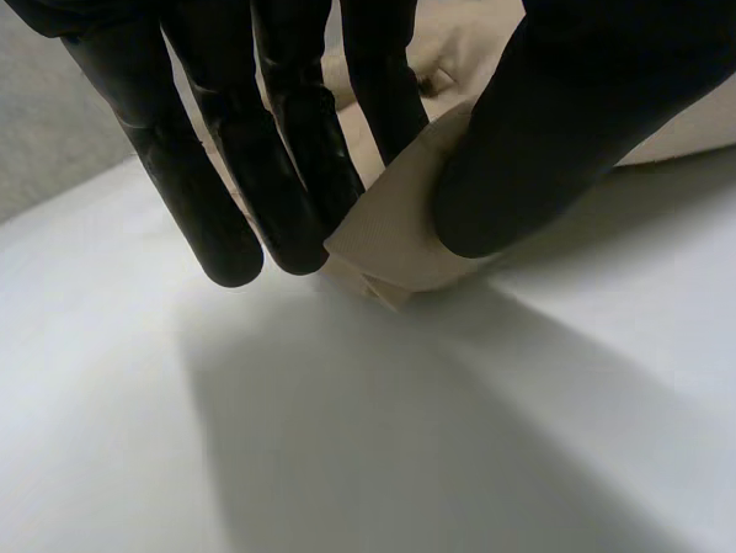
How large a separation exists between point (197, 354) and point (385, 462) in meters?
0.127

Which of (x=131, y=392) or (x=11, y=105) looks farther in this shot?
(x=11, y=105)

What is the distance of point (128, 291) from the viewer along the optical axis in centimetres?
32.0

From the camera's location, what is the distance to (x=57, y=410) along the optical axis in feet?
0.831

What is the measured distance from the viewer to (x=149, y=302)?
0.304m

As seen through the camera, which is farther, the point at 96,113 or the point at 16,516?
the point at 96,113

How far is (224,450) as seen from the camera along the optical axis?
20.8 centimetres

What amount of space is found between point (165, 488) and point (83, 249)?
0.889ft

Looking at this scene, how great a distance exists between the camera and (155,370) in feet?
0.842

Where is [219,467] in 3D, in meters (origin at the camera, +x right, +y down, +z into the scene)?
(-0.062, 0.080, 0.201)

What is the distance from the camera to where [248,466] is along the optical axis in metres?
0.198

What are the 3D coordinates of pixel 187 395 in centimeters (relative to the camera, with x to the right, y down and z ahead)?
(-8.9, 5.9, 23.7)

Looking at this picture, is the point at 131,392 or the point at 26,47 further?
the point at 26,47

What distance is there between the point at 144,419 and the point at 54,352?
10.2 cm

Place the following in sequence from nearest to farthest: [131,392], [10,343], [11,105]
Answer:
1. [131,392]
2. [10,343]
3. [11,105]

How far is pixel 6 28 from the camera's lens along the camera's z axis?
0.480m

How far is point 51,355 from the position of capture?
0.946 feet

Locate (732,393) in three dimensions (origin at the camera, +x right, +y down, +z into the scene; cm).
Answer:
(12.6, 4.1, 16.8)

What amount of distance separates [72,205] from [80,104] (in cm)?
12.1

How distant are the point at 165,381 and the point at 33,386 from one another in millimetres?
90

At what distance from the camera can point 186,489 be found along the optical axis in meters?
0.198

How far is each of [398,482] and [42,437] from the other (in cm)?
19.0

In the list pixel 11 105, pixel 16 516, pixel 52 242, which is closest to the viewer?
pixel 16 516
